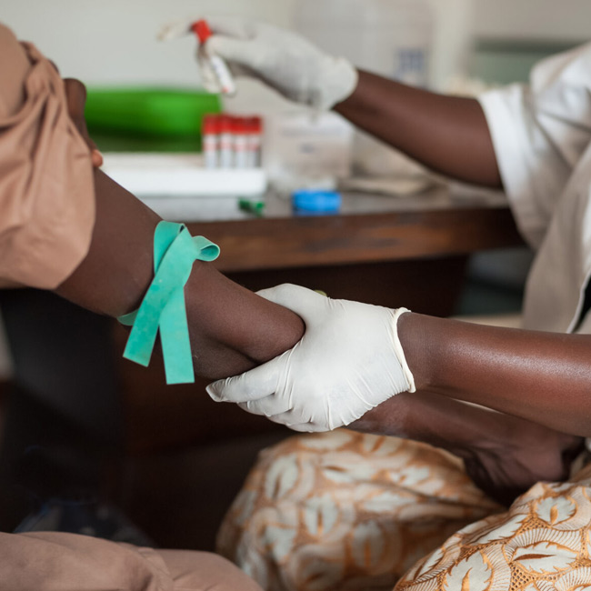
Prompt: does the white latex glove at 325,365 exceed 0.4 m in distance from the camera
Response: yes

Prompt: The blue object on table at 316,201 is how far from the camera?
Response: 1.174 m

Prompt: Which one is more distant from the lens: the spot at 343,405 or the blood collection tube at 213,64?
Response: the blood collection tube at 213,64

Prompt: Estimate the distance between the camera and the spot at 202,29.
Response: 1.132 m

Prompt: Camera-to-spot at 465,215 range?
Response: 1.228 m

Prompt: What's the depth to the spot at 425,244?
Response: 1.222 m

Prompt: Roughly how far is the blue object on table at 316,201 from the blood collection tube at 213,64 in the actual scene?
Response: 0.189 m

